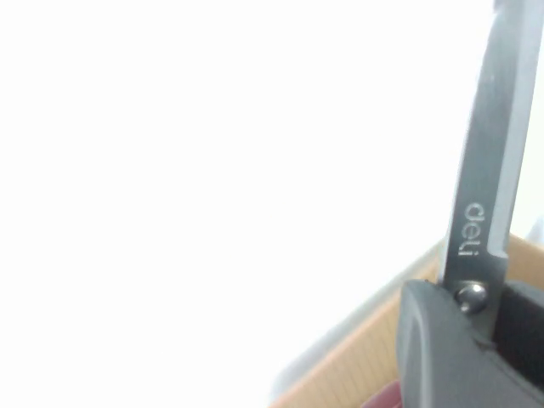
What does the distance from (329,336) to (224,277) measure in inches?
3.80

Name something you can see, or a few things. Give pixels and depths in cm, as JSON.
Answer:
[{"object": "steel scissors", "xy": [489, 170], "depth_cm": 10.1}]

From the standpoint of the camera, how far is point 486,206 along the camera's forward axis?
0.103 meters

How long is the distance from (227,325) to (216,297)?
0.024 meters

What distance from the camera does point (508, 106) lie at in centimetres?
9.8

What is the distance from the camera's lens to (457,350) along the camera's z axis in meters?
0.080

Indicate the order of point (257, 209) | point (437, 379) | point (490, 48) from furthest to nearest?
point (257, 209)
point (490, 48)
point (437, 379)

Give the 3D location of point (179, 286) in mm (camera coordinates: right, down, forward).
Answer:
(-53, 42, 308)

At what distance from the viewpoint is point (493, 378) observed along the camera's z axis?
0.071 metres

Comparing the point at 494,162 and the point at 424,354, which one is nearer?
the point at 424,354

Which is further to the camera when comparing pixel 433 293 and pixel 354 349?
pixel 354 349

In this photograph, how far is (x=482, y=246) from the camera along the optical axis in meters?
0.105

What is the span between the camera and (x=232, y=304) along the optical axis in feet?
1.073

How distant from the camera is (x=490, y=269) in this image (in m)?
0.106

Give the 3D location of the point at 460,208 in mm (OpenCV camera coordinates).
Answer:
(38, -1, 103)

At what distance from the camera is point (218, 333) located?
331mm

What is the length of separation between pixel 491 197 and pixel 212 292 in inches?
9.25

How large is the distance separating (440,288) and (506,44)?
0.050 metres
